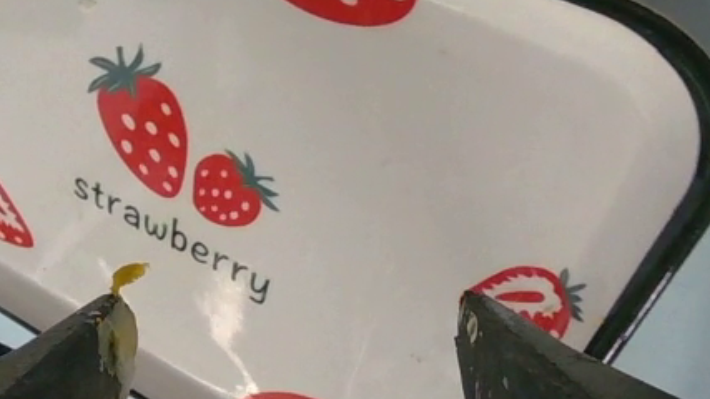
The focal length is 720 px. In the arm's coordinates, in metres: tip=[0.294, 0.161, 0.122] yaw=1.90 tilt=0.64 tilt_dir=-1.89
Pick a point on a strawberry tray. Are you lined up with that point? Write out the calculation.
Strawberry tray: pixel (516, 155)
Spot straight below the gripper: (461, 136)
Gap right in the picture ≈ 0.017 m
Gap up in the picture ≈ -0.002 m
Picture right, in the arm's axes = (cos(yaw), sin(yaw)) = (cos(1.90), sin(1.90)) = (-0.323, 0.946)
Picture up, in the arm's axes = (-sin(yaw), cos(yaw)) = (-0.946, -0.323)
Move = gap right · picture right + gap up · picture up = 0.017 · (-0.323, 0.946) + (-0.002) · (-0.946, -0.323) = (-0.004, 0.017) m
New position = tip + move = (0.294, 0.161) + (-0.004, 0.017) = (0.290, 0.178) m
Length of the move = √((-0.004)² + 0.017²) = 0.017 m
Lined up (within 0.02 m)? 0.017 < 0.02, so yes
